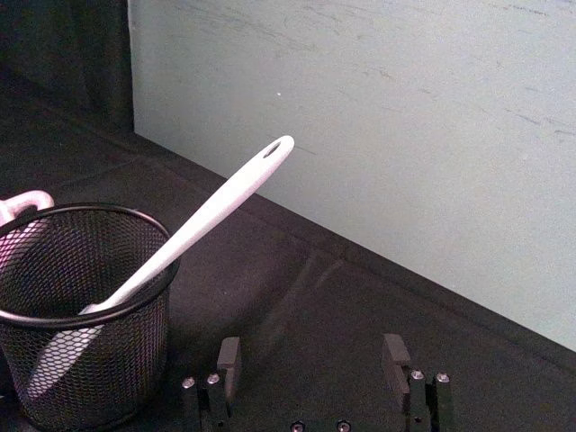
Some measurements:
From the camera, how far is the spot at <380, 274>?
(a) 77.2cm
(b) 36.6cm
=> b
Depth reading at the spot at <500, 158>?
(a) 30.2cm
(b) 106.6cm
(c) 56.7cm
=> c
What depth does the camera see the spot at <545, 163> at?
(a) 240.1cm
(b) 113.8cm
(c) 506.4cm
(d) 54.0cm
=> d
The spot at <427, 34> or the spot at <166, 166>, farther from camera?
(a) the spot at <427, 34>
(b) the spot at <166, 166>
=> a
